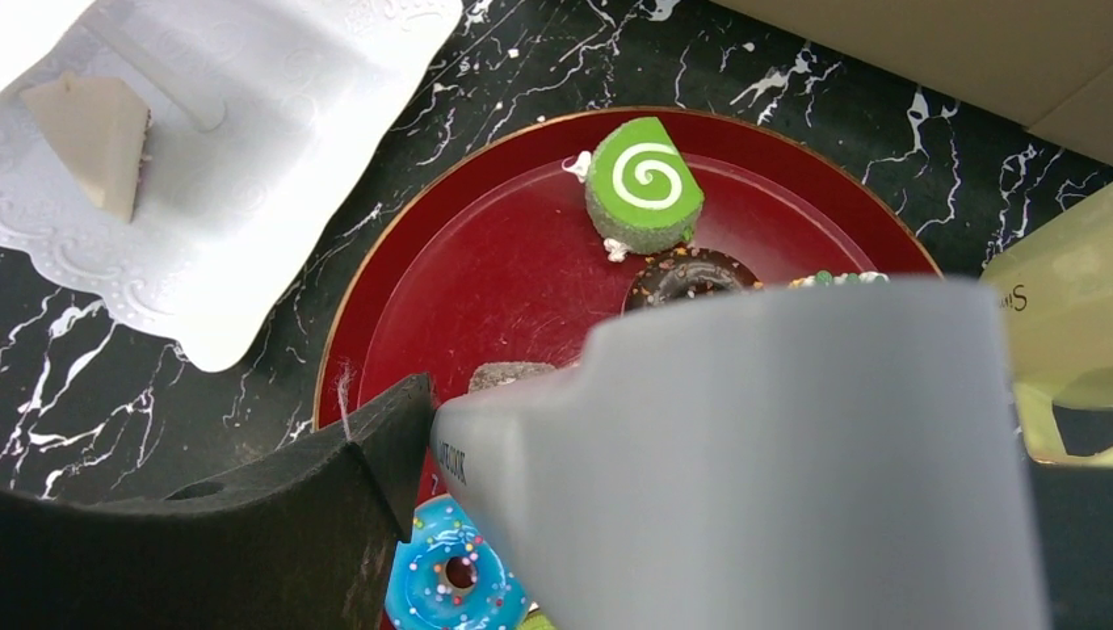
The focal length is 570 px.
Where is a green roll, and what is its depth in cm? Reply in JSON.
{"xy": [643, 189], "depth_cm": 26.7}
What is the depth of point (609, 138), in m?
0.28
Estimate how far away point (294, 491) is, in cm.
6.1
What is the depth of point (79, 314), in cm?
31.9
